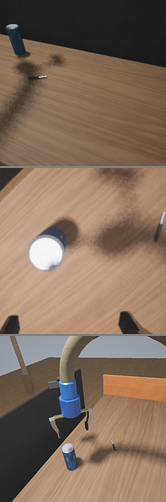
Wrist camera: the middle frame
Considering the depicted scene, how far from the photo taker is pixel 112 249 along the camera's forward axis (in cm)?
39.0

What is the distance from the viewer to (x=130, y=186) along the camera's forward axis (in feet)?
1.194

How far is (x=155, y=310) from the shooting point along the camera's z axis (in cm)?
43.7

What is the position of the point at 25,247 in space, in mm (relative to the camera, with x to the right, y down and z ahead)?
(-123, -8, 371)

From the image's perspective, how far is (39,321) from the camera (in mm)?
413

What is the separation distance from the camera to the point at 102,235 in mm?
381

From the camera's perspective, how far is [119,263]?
15.68 inches

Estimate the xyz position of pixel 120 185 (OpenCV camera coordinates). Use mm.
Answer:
(83, -138, 362)

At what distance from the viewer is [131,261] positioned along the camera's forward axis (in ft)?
1.311

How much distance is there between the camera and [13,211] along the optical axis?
1.155ft

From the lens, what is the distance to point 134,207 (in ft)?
1.229

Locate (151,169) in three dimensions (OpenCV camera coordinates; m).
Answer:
(0.160, -0.180, 0.360)
